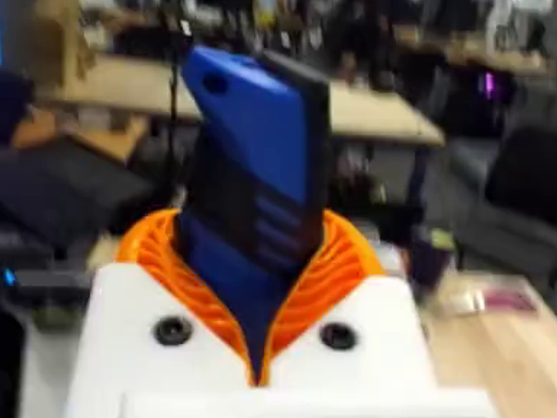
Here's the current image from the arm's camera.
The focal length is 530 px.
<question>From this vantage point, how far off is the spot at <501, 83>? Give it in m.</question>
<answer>4.19 m.</answer>
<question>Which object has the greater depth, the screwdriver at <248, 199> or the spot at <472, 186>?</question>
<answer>The spot at <472, 186>.</answer>
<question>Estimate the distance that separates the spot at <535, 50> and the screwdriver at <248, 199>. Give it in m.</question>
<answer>Around 4.78 m, point to point.</answer>
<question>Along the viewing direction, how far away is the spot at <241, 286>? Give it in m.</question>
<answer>I'd estimate 0.17 m.</answer>
